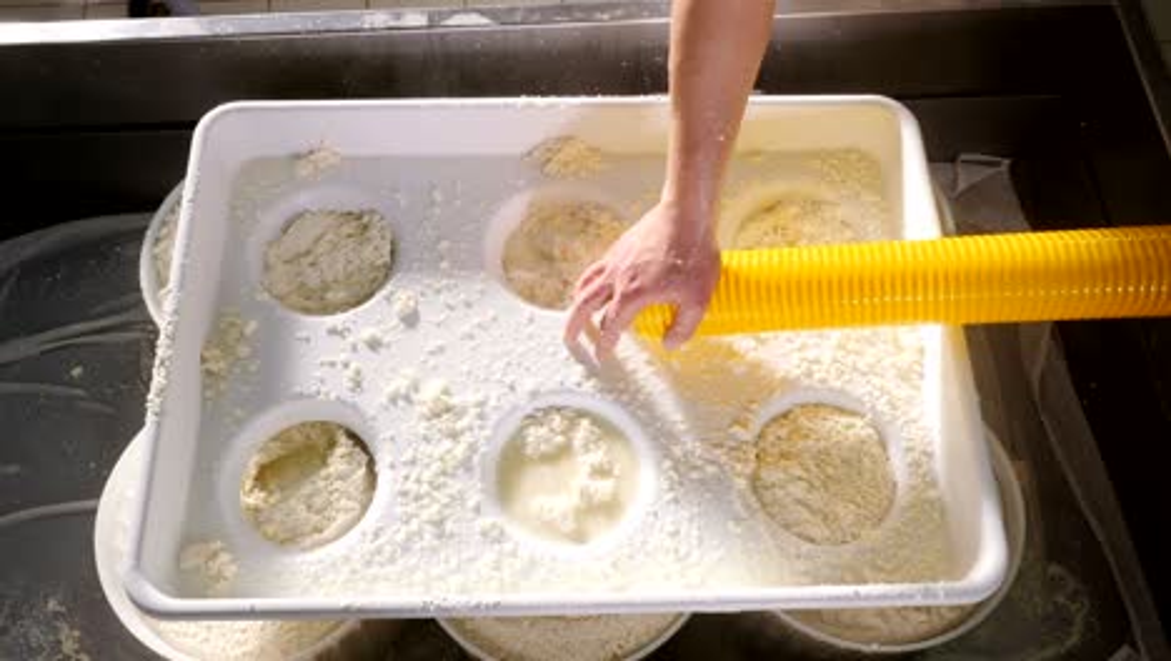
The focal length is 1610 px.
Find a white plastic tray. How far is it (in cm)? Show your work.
Pixel: (504, 376)
Edges: (166, 339), (977, 429)
Size in the image = √((977 - 166)² + (429 - 339)²) = 816 px
Actual size ≈ 77.0 cm
Depth = focal length × actual size / size in the image = 1610 × 77.0 / 816 = 151.9 cm
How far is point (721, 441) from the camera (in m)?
1.500
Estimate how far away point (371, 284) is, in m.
1.608
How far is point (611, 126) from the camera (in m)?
1.626
